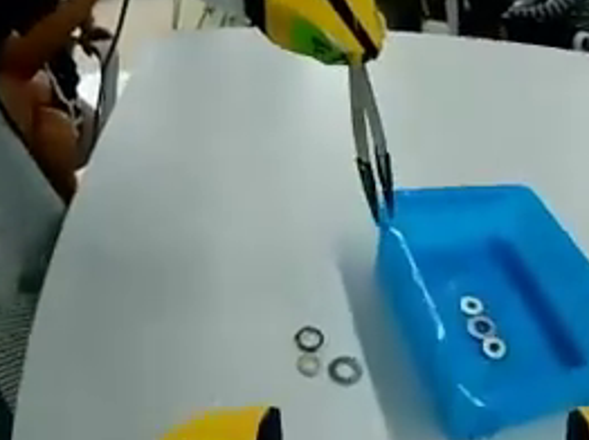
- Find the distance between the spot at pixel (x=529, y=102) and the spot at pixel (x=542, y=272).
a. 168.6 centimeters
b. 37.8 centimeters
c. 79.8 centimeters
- b. 37.8 centimeters
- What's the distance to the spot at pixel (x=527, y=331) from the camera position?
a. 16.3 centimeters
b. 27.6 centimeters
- b. 27.6 centimeters
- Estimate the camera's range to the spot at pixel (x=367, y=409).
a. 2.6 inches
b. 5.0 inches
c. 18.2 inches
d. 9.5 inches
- d. 9.5 inches
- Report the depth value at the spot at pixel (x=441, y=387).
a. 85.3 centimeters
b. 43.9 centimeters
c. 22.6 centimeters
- c. 22.6 centimeters
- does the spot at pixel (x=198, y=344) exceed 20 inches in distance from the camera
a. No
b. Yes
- a. No
